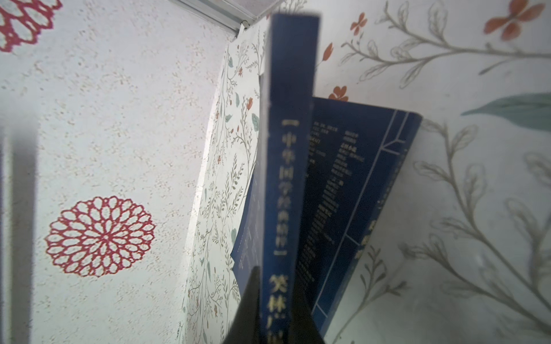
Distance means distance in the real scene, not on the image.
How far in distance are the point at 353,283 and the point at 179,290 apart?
1.757ft

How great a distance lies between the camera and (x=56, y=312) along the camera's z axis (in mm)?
386

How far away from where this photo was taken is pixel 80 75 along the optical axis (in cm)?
32.1

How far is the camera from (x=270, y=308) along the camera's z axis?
0.060m

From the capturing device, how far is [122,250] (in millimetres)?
421

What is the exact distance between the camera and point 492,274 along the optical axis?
7.1cm

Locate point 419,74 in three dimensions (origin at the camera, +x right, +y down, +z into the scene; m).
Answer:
(0.074, -0.045, 0.098)

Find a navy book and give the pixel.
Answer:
[286, 178]

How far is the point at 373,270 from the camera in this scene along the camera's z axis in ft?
0.349

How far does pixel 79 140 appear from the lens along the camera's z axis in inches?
13.38

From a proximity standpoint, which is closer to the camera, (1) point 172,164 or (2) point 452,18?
(2) point 452,18

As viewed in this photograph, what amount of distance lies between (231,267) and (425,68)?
273 millimetres

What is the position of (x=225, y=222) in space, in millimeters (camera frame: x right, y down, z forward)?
(-72, 76, 293)

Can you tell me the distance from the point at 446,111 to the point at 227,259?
278 millimetres

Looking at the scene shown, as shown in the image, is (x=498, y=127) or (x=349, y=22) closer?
(x=498, y=127)

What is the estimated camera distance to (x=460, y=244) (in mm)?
79

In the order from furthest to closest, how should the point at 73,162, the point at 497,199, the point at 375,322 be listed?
the point at 73,162 → the point at 375,322 → the point at 497,199

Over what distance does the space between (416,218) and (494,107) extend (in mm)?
51
